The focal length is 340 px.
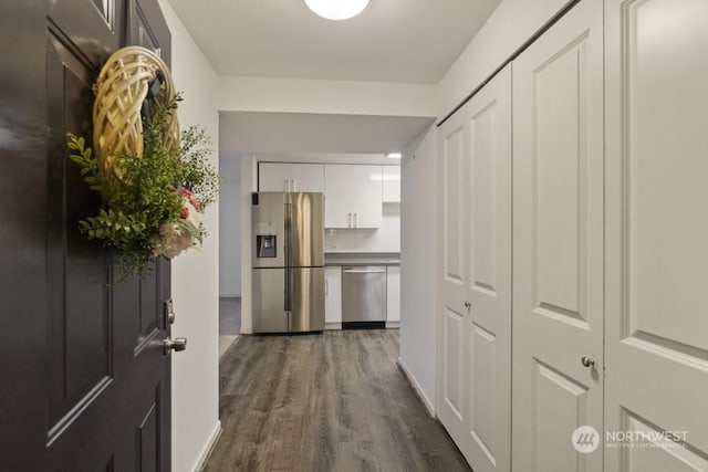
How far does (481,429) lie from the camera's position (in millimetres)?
1741

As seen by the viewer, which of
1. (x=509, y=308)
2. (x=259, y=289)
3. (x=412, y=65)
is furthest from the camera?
(x=259, y=289)

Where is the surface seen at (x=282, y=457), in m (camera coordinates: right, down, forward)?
(-0.41, 1.28, 1.99)

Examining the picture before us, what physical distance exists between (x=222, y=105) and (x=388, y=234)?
3264 mm

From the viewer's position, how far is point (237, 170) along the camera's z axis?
20.1 feet

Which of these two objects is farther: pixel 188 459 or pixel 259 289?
pixel 259 289

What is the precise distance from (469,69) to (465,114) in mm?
236

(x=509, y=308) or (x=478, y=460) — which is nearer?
(x=509, y=308)

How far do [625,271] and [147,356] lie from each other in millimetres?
1362

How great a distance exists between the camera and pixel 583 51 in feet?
3.57

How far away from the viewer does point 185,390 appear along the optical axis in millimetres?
1688

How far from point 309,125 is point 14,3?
2097mm

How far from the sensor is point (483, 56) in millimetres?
1725

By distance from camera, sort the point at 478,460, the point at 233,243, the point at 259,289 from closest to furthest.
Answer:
the point at 478,460 < the point at 259,289 < the point at 233,243

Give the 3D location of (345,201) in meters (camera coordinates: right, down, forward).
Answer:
(-0.12, -0.49, 4.87)

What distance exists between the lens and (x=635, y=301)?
916mm

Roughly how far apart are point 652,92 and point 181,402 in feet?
6.93

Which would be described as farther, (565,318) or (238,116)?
(238,116)

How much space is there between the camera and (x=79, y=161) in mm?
598

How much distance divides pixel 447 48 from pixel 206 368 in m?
2.29

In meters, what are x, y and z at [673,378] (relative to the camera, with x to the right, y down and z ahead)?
(0.75, 0.34, 0.81)

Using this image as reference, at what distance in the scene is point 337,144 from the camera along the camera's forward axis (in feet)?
9.78

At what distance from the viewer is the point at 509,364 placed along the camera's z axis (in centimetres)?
150
